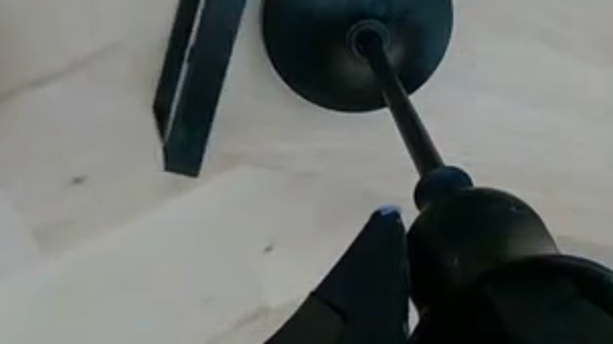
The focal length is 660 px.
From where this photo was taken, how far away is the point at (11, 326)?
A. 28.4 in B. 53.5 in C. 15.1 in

C

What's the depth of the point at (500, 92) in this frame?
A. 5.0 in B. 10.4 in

B

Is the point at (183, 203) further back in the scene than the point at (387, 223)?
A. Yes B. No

A

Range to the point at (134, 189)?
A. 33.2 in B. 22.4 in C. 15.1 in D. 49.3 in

C

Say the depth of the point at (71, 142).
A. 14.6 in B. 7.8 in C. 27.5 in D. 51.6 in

A

